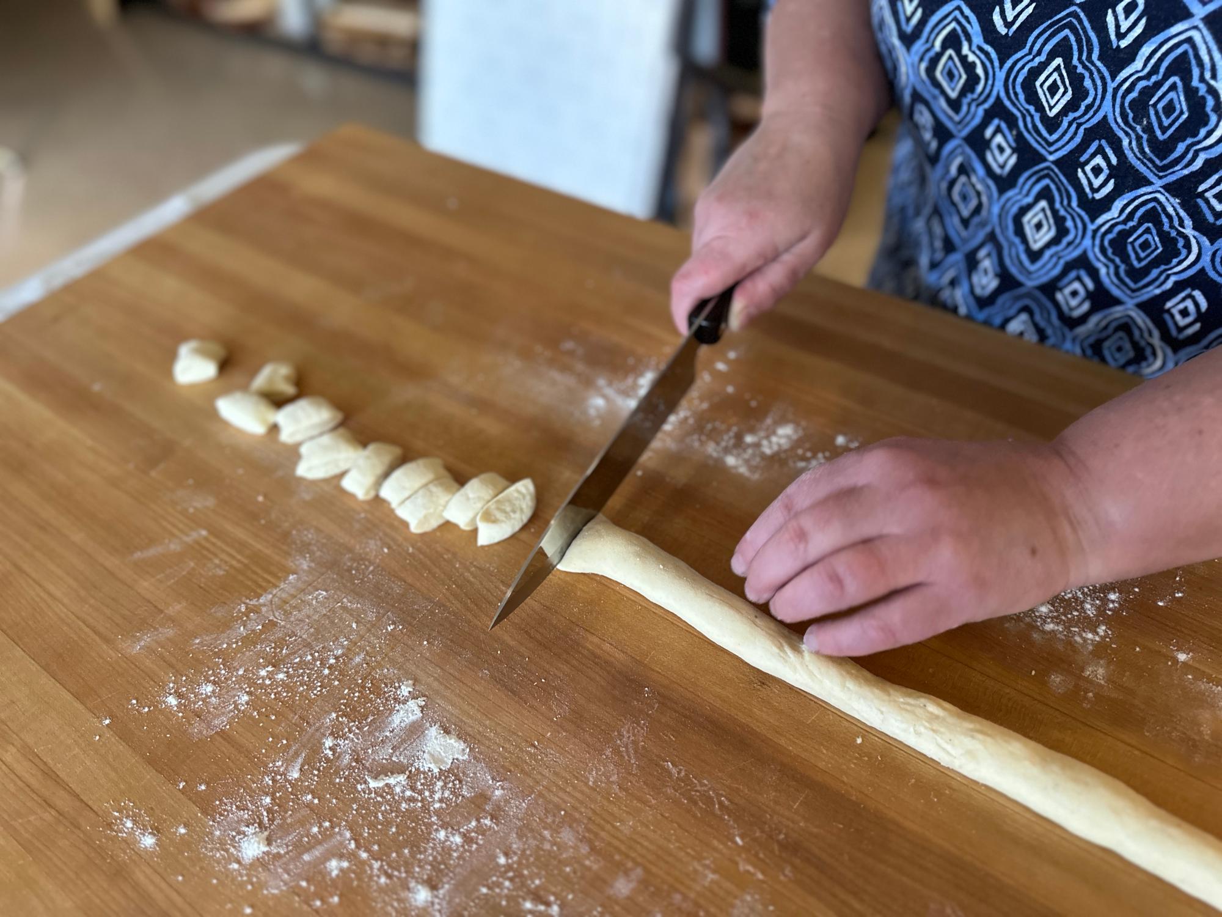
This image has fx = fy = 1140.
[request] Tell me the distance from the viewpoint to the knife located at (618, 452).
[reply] around 0.560m
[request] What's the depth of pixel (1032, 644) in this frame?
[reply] around 0.522m
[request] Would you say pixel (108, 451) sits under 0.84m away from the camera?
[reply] yep
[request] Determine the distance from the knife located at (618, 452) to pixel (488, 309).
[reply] around 0.177m
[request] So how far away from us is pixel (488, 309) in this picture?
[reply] around 0.692m
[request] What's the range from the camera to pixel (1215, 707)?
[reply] around 0.500m
